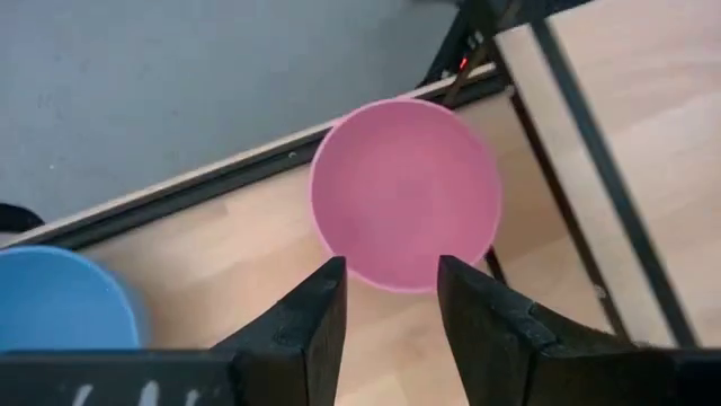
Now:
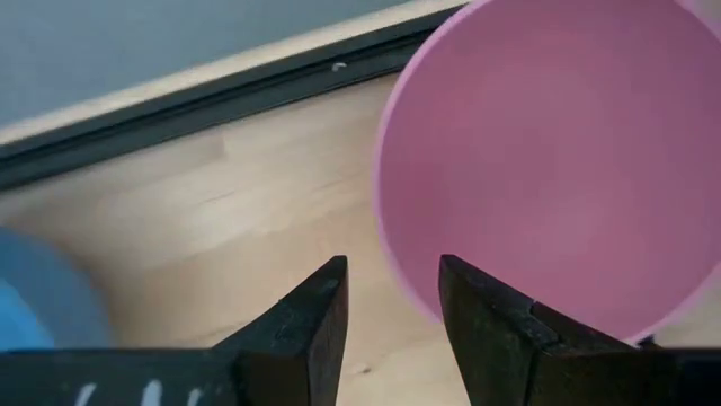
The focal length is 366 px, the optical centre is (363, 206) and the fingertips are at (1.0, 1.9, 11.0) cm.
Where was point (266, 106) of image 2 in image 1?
[249, 181]
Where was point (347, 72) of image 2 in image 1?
[296, 158]
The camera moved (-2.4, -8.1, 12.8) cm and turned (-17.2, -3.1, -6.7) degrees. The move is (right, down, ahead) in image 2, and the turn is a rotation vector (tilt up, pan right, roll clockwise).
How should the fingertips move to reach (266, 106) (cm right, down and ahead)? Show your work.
Match in image 1: (249, 181)
Lens distortion: small
Corrected for the turn = (249, 181) rotated by (17.2, 3.1, 6.7) degrees = (273, 53)
Disparity in y = 53 - 106 = -53 px
Pixels from centre = 53 - 206 = -153 px
Depth = (focal length * move down - pixels from centre * move ahead) / disparity = (366 * (-8.1) - (-153) * 12.8) / (-53) = (-2964.6 - (-1958.4)) / (-53) = -1006.2 / (-53) = 19.0 cm
Right of the camera = (x - centre x) * depth / focal length = (266 - 363) * 19.0 / 366 = -5.0 cm
Down from the camera = (y - centre y) * depth / focal length = (106 - 206) * 19.0 / 366 = -5.2 cm
Offset = (right, down, depth) - fingertips = (-5.0, -5.2, 19.0) - (1.0, 1.9, 11.0) = (-6.0, -7.1, 8.0) cm
Is that point where the fingertips would close? no
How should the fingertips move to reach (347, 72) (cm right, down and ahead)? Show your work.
Match in image 1: (296, 158)
Lens distortion: small
Corrected for the turn = (296, 158) rotated by (17.2, 3.1, 6.7) degrees = (324, 32)
Disparity in y = 32 - 72 = -40 px
Pixels from centre = 32 - 206 = -174 px
Depth = (focal length * move down - pixels from centre * move ahead) / disparity = (366 * (-8.1) - (-174) * 12.8) / (-40) = (-2964.6 - (-2227.2)) / (-40) = -737.4 / (-40) = 18.4 cm
Right of the camera = (x - centre x) * depth / focal length = (347 - 363) * 18.4 / 366 = -0.8 cm
Down from the camera = (y - centre y) * depth / focal length = (72 - 206) * 18.4 / 366 = -6.7 cm
Offset = (right, down, depth) - fingertips = (-0.8, -6.7, 18.4) - (1.0, 1.9, 11.0) = (-1.8, -8.6, 7.4) cm
Is that point where the fingertips would close? no
